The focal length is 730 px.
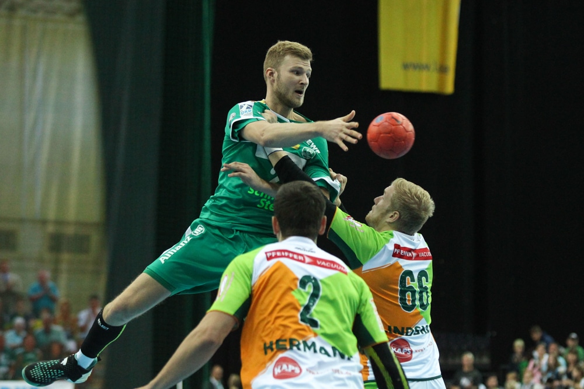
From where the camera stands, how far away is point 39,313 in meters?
11.0

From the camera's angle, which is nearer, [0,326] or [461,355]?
[0,326]

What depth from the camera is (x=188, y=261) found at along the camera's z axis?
5.37 m

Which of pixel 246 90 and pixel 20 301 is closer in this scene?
pixel 20 301

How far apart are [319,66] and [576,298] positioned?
969cm

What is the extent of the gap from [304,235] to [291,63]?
7.21ft

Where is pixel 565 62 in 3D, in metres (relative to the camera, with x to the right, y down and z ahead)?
(7.32, -3.53, 19.66)

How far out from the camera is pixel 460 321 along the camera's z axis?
18.3 m

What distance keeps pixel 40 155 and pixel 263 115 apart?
24.0ft

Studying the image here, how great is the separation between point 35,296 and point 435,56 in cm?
1039

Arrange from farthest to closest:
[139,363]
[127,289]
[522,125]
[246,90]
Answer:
[522,125] > [246,90] > [139,363] > [127,289]

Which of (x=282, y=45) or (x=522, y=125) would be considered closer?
(x=282, y=45)

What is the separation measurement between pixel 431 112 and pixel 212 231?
13244mm

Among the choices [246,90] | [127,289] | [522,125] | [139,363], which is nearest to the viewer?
[127,289]

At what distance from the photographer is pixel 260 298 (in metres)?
3.54

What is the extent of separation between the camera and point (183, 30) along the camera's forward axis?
10688 mm

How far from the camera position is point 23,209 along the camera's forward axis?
11.6m

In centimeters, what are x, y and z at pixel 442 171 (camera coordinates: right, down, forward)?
(375, -57, 1825)

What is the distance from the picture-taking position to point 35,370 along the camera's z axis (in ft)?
18.5

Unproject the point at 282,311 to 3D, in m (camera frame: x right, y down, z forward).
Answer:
(-0.05, 0.55, 3.48)

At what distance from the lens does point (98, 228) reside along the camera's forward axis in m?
11.2

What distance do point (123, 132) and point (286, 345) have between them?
781 cm

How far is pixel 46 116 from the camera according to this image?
11.7m
